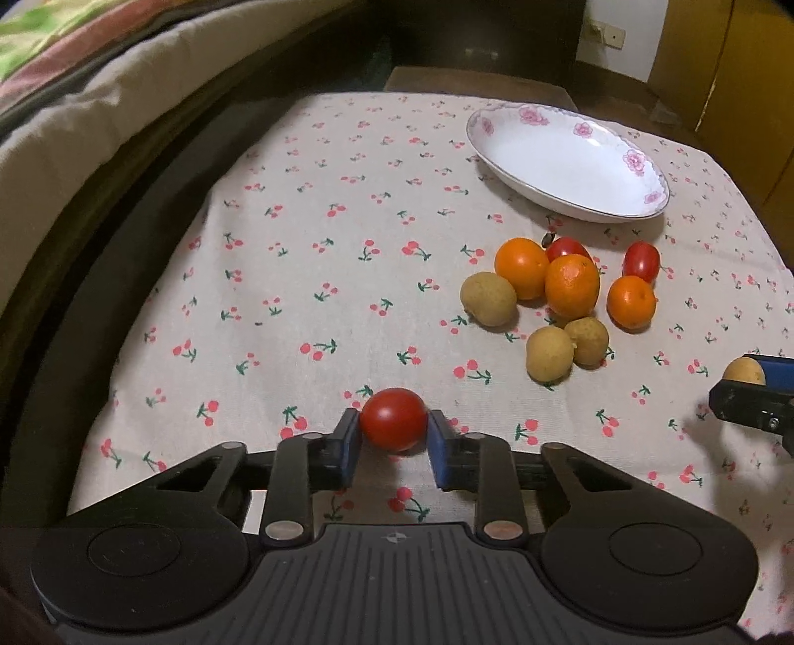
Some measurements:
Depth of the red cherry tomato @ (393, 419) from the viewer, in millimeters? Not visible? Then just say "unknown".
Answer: 143
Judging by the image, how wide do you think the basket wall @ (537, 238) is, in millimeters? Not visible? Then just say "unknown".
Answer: unknown
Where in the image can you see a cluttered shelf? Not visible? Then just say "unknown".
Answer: unknown
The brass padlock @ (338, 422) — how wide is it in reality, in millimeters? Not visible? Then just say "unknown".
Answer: unknown
